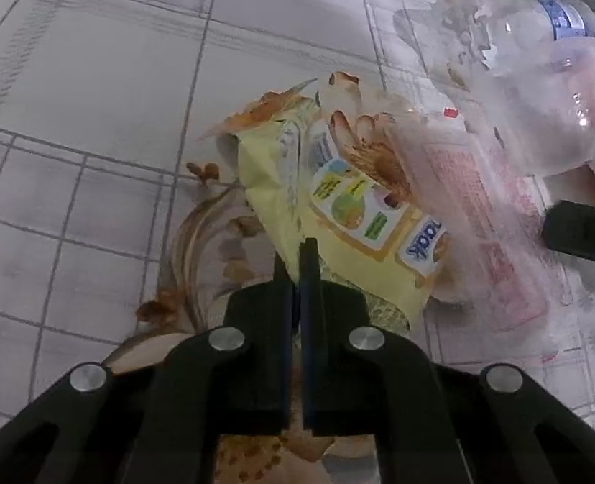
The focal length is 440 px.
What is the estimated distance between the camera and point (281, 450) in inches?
4.94

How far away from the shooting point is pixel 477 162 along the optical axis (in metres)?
0.220

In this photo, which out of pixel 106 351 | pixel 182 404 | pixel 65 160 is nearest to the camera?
pixel 182 404

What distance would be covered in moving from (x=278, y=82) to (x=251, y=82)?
0.014 metres

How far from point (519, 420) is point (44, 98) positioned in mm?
181

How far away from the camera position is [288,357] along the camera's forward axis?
0.084 meters

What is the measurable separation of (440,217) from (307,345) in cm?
12.5

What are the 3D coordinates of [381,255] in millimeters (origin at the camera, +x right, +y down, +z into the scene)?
(28, 5, 147)

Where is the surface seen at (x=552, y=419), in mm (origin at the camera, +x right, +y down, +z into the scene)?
(42, 32, 62)

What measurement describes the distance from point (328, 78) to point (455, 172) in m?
0.081

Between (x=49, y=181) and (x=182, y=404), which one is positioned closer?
(x=182, y=404)

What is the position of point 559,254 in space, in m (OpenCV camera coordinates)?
(0.140, 0.013, 0.209)

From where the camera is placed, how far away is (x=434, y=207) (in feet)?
0.635

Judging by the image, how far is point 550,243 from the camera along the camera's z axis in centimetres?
17.4

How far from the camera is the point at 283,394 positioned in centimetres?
7.7

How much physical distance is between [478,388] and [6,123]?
17.0cm

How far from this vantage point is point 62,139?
0.144 metres

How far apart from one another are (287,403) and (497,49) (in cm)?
21.9

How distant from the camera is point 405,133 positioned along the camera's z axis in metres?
0.210

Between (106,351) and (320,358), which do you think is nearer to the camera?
(320,358)

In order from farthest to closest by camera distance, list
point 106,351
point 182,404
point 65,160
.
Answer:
point 65,160, point 106,351, point 182,404

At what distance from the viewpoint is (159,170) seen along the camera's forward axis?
0.508 feet

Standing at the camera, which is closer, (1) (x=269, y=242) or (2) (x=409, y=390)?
(2) (x=409, y=390)
